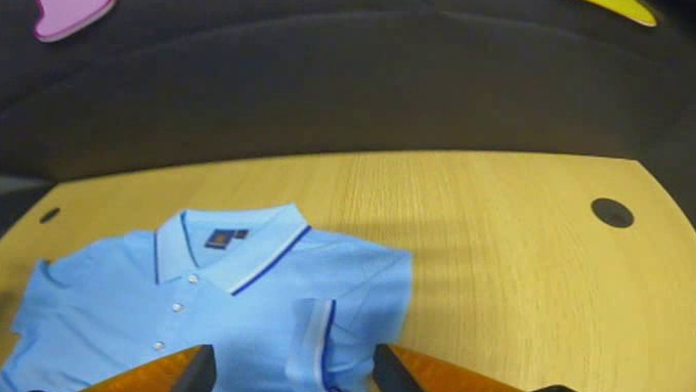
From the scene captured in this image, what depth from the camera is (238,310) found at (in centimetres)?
26.1

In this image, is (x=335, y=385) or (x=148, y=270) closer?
(x=335, y=385)

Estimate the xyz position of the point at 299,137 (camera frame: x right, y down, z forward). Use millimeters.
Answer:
(-64, -91, 435)

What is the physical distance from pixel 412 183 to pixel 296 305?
21.7cm

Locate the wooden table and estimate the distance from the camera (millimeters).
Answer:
[512, 258], 281 millimeters

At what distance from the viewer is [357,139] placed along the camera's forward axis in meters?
0.434

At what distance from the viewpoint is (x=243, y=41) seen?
300 millimetres

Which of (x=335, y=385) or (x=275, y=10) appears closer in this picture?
(x=335, y=385)

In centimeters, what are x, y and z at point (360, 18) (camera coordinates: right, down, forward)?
(2.1, -19.8, 28.0)

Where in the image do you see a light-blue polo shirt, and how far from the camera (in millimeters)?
(207,309), 264 millimeters

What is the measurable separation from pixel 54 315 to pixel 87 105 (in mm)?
340

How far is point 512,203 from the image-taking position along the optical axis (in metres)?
0.341

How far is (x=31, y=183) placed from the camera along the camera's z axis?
1.718 feet

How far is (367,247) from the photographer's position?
308 mm

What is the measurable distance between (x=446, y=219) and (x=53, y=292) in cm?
47.8

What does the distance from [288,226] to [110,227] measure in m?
0.305

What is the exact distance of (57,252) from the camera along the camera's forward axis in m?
0.370

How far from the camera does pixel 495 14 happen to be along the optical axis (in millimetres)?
257

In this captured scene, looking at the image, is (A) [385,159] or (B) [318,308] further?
(A) [385,159]
